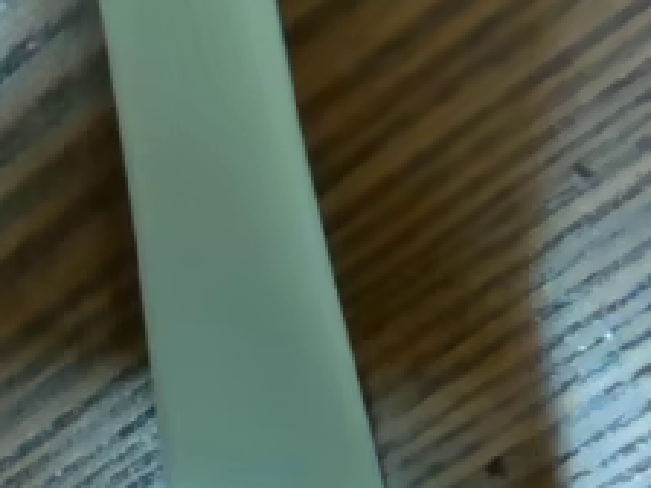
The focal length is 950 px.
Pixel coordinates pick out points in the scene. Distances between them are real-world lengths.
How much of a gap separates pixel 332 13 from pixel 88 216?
2.6 cm

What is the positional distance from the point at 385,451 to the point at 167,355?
0.084 ft

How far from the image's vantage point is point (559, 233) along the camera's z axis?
8.6 centimetres

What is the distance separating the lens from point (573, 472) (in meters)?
0.097

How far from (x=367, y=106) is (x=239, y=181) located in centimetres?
1.2

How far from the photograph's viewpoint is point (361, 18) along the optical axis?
75 millimetres

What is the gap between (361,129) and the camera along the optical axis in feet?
0.260

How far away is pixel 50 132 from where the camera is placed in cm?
7.5

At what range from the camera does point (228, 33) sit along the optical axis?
72 millimetres

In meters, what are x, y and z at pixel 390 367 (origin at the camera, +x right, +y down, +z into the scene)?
(0.006, 0.011, 0.089)

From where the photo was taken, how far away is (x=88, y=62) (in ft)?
0.240

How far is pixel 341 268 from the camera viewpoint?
84mm

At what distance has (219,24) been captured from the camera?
7.2 centimetres

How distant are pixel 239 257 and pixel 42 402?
2.5 cm

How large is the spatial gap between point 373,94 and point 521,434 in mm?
37

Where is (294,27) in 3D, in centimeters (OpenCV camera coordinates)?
(-0.3, -1.7, 7.5)

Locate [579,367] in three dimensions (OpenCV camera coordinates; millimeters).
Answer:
(23, 11, 92)
